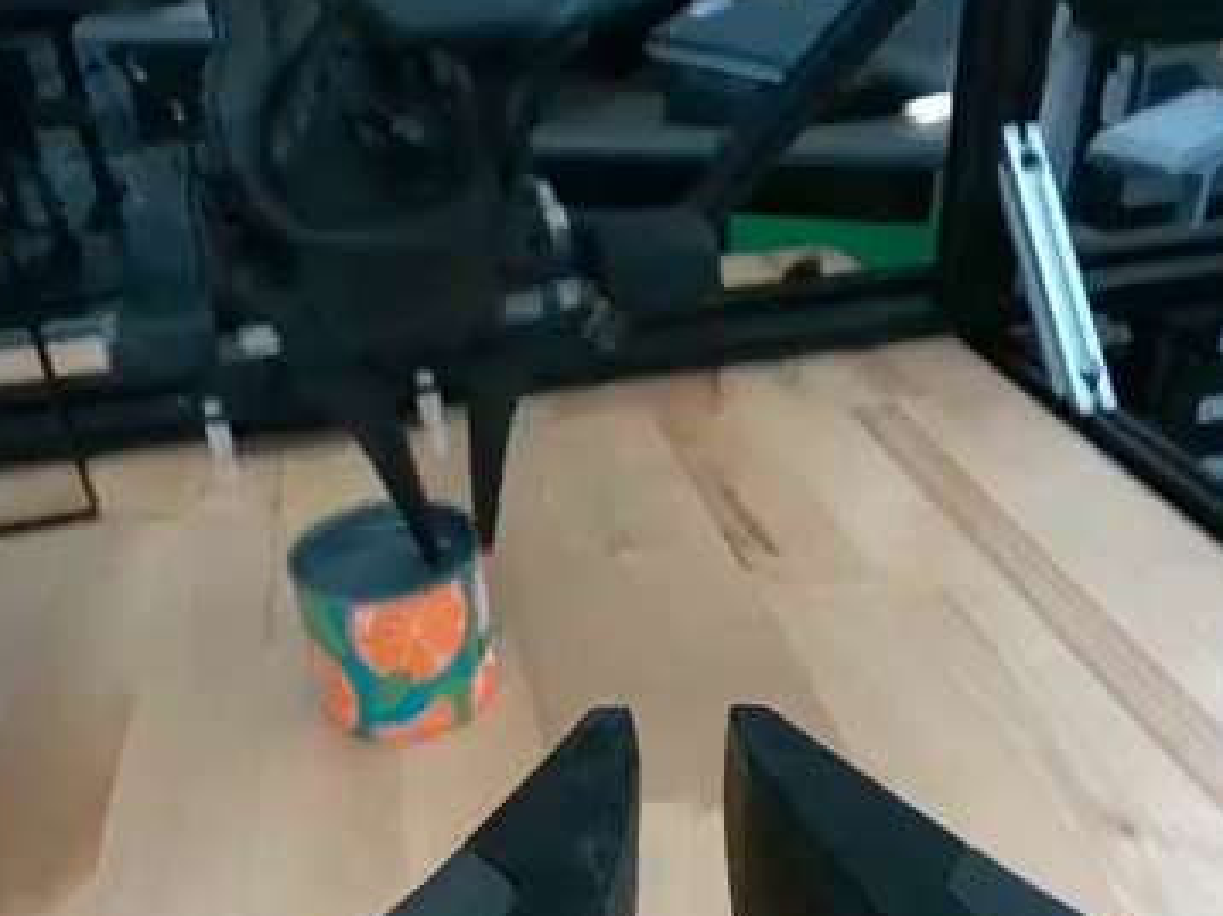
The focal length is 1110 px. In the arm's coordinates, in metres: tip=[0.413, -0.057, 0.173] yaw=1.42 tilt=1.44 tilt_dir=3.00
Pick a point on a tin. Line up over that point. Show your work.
Tin: at (397, 623)
Going straight down, the gripper lands: below the picture
Error right in the picture ≈ -0.072 m
Error up in the picture ≈ 0.207 m
Picture right, in the arm's axes = (cos(yaw), sin(yaw)) = (cos(1.42), sin(1.42)) = (0.150, 0.989)
Picture up, in the arm's axes = (-sin(yaw), cos(yaw)) = (-0.989, 0.150)
Move = error right * picture right + error up * picture up = -0.072 * (0.150, 0.989) + 0.207 * (-0.989, 0.150) = (-0.216, -0.040) m
New position = tip + move = (0.413, -0.057) + (-0.216, -0.040) = (0.197, -0.097) m
Length of the move = sqrt((-0.216)^2 + (-0.040)^2) = 0.220 m
Lined up to begin with (within 0.02 m)? 0.220 >= 0.02, so no
